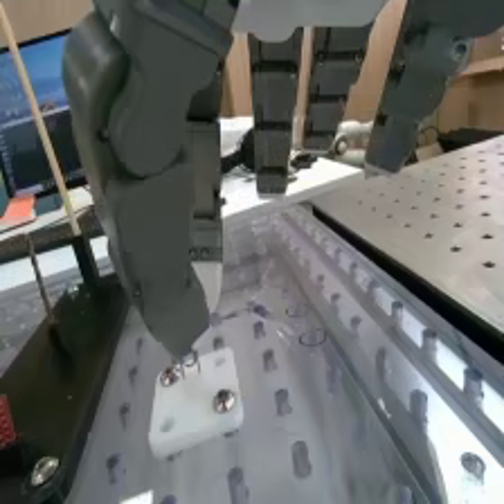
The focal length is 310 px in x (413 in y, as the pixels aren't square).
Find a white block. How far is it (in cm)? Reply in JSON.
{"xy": [196, 426], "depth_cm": 12.7}
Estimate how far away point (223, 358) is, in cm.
15.7
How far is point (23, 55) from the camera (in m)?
0.864
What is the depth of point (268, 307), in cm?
20.3
